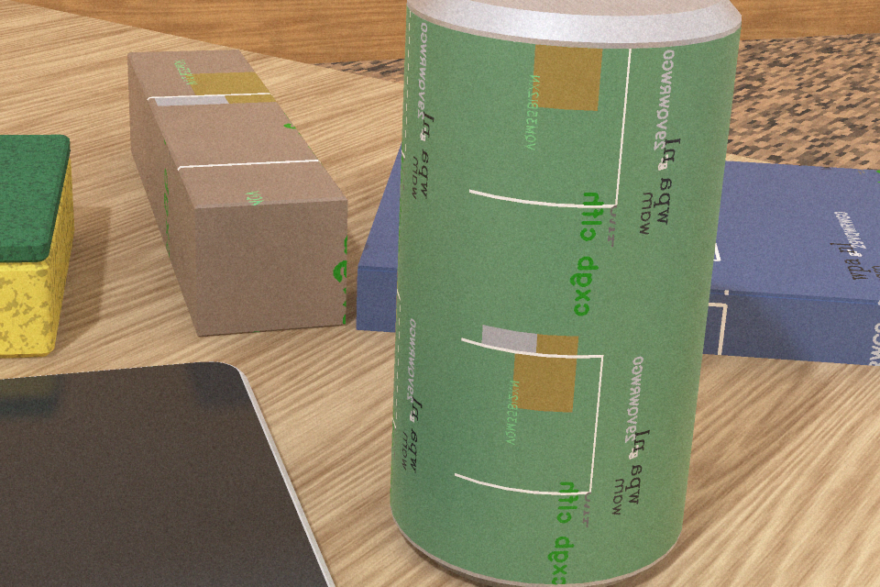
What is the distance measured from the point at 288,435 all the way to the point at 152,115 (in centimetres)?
16.7

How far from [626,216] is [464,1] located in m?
0.050

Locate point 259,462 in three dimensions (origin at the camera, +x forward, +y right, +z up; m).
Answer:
(0.347, -0.041, -0.039)

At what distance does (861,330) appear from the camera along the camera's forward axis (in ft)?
1.405

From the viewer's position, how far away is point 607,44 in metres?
0.269

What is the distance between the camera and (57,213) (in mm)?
435

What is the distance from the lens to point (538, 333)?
0.291m

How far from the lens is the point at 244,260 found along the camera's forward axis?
1.394 ft

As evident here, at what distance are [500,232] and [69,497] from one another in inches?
4.59

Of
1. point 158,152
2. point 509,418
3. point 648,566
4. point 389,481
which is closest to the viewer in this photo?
point 509,418

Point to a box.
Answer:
[236, 195]

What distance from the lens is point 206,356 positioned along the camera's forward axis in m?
0.419

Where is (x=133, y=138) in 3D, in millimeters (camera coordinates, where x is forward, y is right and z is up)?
(575, -117, 59)

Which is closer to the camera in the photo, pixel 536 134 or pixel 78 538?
pixel 536 134

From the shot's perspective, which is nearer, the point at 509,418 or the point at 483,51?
the point at 483,51

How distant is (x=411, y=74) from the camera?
0.295 m

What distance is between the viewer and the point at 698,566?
330 millimetres

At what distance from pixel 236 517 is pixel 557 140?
0.365 ft
